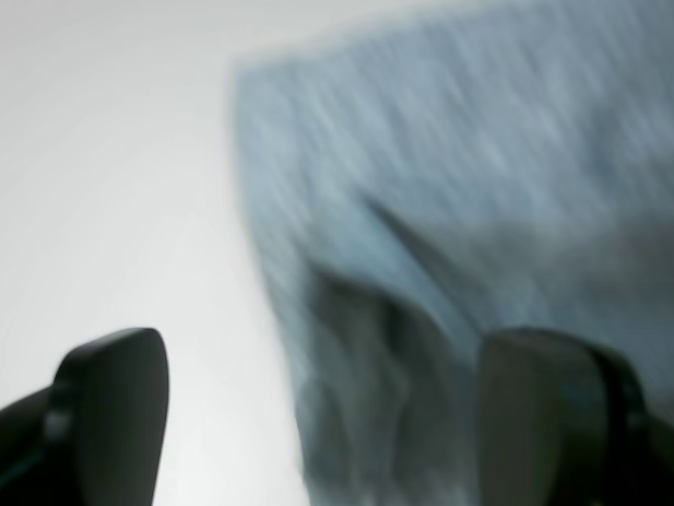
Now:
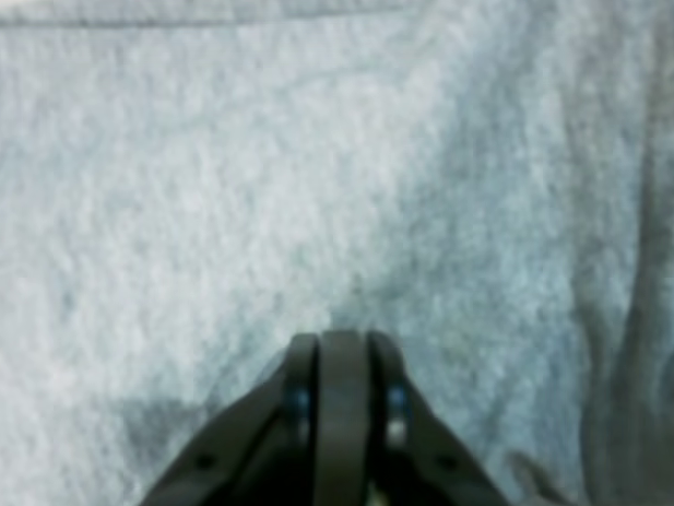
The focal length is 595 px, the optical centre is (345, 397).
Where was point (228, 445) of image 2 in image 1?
on the gripper
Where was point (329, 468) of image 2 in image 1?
moved
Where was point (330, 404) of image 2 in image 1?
moved
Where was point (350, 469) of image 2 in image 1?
moved
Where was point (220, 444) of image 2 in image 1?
on the gripper
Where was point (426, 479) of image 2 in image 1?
on the gripper
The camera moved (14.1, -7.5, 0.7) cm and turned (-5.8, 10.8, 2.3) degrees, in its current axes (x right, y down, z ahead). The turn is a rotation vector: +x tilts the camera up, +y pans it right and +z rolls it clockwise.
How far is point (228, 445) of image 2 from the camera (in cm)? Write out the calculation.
Same point in image 1: it moves with the camera, so can't triangulate
Depth by eye ≈ 9.1 cm
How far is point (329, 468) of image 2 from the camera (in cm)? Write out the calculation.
Same point in image 1: it moved, so can't triangulate
Depth by eye ≈ 9.5 cm
